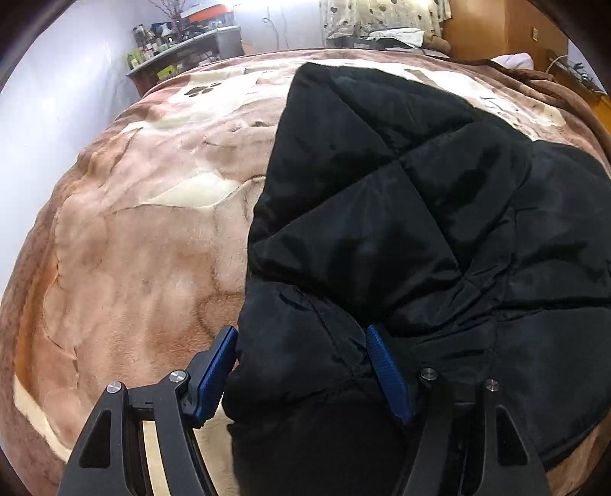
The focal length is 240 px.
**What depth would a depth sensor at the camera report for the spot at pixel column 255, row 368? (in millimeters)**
The spot at pixel column 255, row 368 sits about 102 millimeters away.

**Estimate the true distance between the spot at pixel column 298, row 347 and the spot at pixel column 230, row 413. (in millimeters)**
~52 millimeters

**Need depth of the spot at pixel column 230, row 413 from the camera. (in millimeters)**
It's 100 millimeters away.

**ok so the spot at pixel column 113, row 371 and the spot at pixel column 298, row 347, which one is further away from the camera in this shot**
I'd go with the spot at pixel column 113, row 371.

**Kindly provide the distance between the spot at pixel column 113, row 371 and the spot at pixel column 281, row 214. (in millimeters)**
Around 192 millimeters, point to point.

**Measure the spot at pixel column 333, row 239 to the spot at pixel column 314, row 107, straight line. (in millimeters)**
Somewhere around 74 millimeters.

